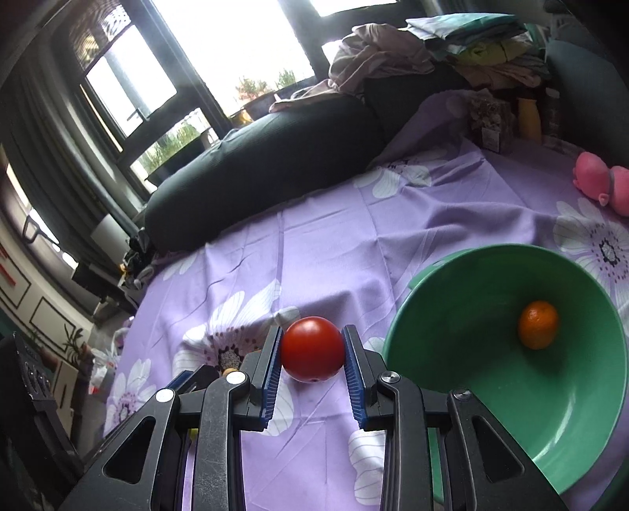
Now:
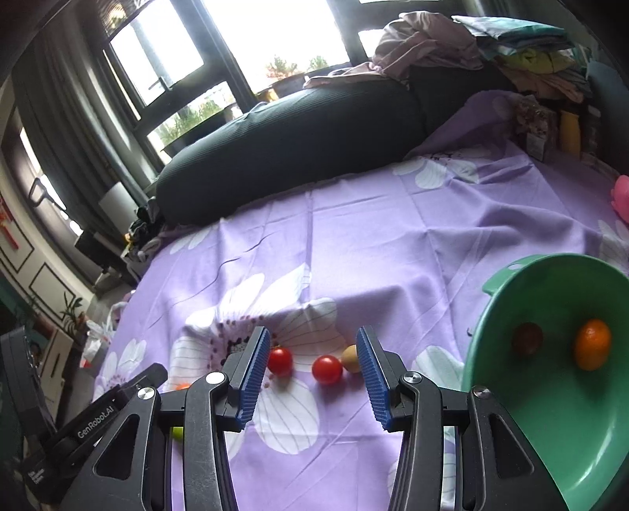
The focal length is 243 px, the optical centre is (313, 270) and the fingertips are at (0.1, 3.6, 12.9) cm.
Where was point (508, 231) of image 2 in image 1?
[453, 229]
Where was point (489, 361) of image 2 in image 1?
[429, 347]
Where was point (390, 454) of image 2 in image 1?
[351, 429]
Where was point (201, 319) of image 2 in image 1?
[195, 334]
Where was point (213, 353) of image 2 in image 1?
[207, 362]
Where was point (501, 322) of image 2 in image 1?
[431, 311]
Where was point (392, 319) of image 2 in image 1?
[343, 319]
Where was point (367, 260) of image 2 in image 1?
[327, 271]
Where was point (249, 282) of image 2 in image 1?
[233, 299]
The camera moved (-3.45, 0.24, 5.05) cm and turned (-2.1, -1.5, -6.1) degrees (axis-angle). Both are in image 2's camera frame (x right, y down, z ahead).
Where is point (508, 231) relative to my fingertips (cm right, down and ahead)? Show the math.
In image 1: (453, 229)
Lens distortion: too large to triangulate
Estimated depth ≈ 21.4 cm
Right of the camera ≈ 22.7 cm
Down from the camera ≈ -4.5 cm
From the fingertips = (right, down, depth) - fingertips = (22.7, -4.5, 21.4) - (0.1, 3.6, 12.9) = (22.6, -8.1, 8.5) cm
Between the fingers? no
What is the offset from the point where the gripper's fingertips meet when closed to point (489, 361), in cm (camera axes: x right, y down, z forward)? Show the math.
In image 1: (429, 347)
Lens distortion: too large to triangulate
Estimated depth ≈ 12.7 cm
Right of the camera ≈ 12.1 cm
Down from the camera ≈ 6.3 cm
From the fingertips = (right, down, depth) - fingertips = (12.1, 6.3, 12.7) - (0.1, 3.6, 12.9) = (12.0, 2.7, -0.2) cm
Between the fingers? no
